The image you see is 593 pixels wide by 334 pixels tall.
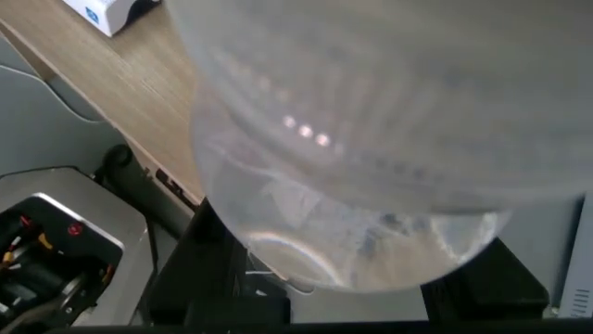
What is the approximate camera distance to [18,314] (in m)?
0.703

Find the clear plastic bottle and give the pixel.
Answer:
[352, 139]
